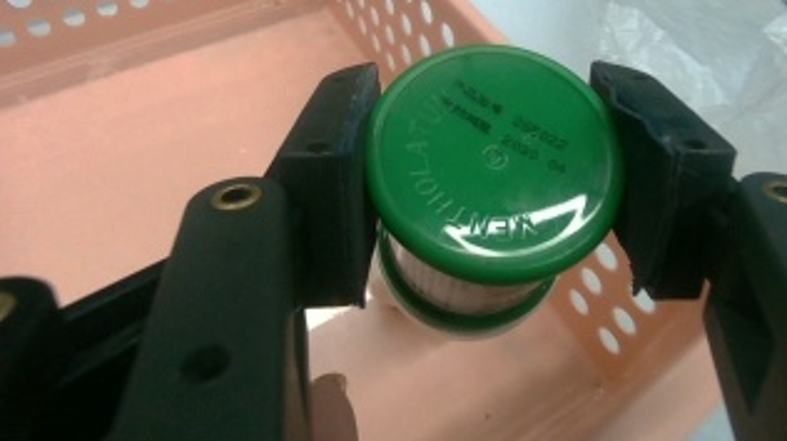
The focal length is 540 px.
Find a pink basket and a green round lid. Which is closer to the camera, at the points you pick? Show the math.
Pink basket: pixel (130, 61), depth ≈ 27.3 cm
Green round lid: pixel (494, 150), depth ≈ 7.4 cm
Comparison: 7.4 < 27.3
Closer to the camera: green round lid
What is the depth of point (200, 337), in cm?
4.5
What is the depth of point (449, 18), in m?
0.186
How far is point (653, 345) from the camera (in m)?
0.151
